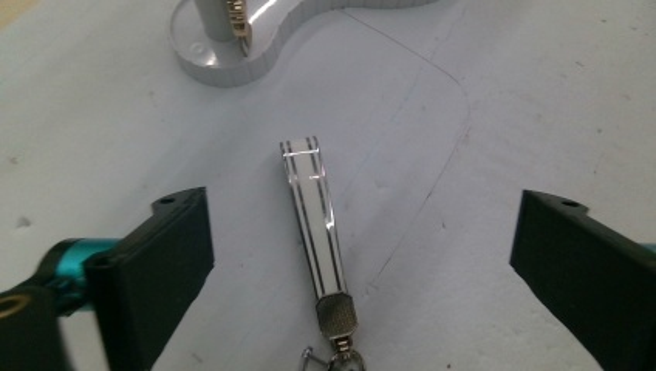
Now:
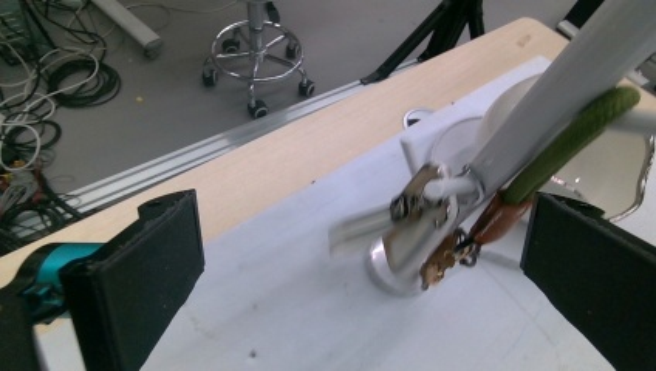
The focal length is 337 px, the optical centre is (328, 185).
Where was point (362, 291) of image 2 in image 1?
[178, 93]
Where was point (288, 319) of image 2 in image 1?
[70, 159]
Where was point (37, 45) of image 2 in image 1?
out of view
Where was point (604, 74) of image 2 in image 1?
moved
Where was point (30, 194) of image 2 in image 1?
out of view
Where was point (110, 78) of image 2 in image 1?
out of view
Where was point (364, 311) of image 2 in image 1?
[184, 117]
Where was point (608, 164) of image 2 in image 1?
out of view
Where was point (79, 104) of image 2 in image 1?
out of view
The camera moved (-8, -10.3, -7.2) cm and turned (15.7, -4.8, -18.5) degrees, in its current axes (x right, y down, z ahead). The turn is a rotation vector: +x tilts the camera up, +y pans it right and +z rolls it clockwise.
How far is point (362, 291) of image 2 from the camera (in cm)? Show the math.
Same point in image 1: (178, 93)
Lens distortion: small
With the camera's turn undone = (178, 93) rotated by (-15.7, 4.8, 18.5) degrees = (236, 153)
Disparity in y = 153 - 291 = -138 px
Pixels from centre = 153 - 185 = -32 px
Depth = (focal length · move down - pixels from centre · move ahead) / disparity = (337 · (-10.3) - (-32) · (-7.2)) / (-138) = (-3471.1 - 230.4) / (-138) = -3701.5 / (-138) = 26.8 cm
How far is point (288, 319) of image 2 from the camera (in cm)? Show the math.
Same point in image 1: (70, 159)
Lens distortion: small
With the camera's turn undone = (70, 159) rotated by (-15.7, 4.8, 18.5) degrees = (121, 178)
Disparity in x = 121 - 288 = -167 px
Pixels from centre = 121 - 328 = -207 px
Depth = (focal length · move right - pixels from centre · move ahead) / disparity = (337 · (-8) - (-207) · (-7.2)) / (-167) = (-2696 - 1490.4) / (-167) = -4186.4 / (-167) = 25.1 cm
